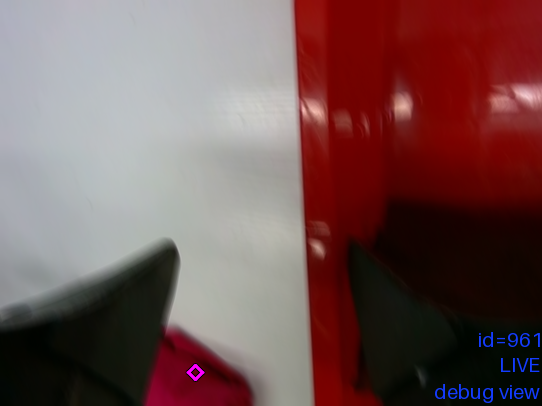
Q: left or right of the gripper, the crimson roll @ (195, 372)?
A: Left
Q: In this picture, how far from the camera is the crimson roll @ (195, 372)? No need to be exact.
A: 11 in
